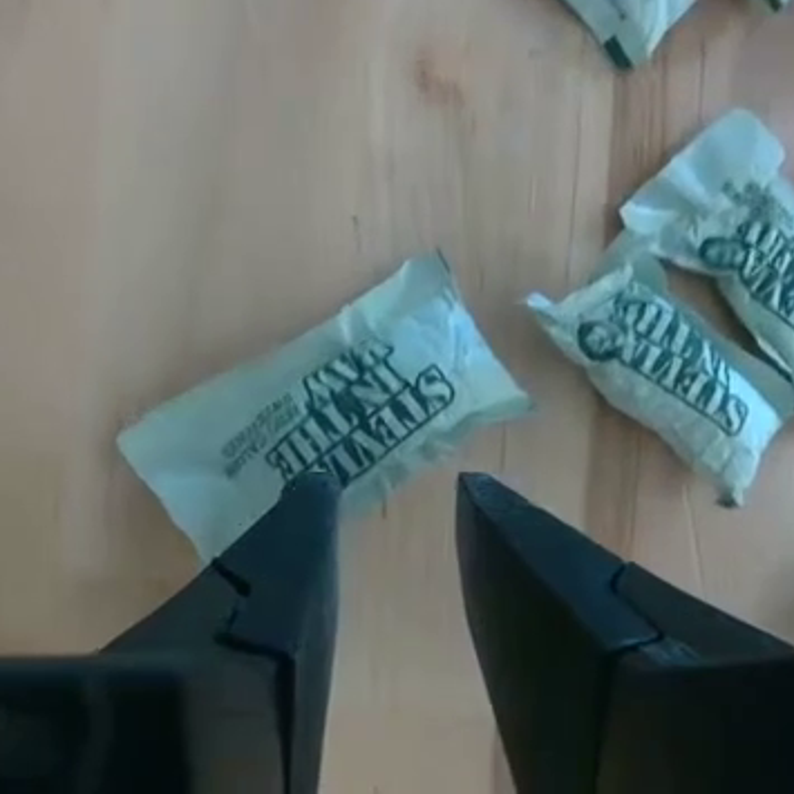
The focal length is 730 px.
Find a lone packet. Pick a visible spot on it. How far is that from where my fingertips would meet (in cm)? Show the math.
Where the fingertips would meet: at (413, 513), depth ~ 10.9 cm
Lone packet: at (260, 473), depth ~ 11.5 cm
Forward = object depth - fingertip depth = 11.5 - 10.9 = 0.6 cm
Right of the fingertips ~ -2.3 cm
Down from the fingertips ~ -0.5 cm
Straight-line distance = sqrt(forward**2 + right**2 + down**2) = sqrt(0.6**2 + (-2.3)**2 + (-0.5)**2) = 2.4 cm
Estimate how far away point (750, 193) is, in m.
0.128
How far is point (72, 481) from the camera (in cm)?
11.5
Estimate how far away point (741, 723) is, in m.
0.047
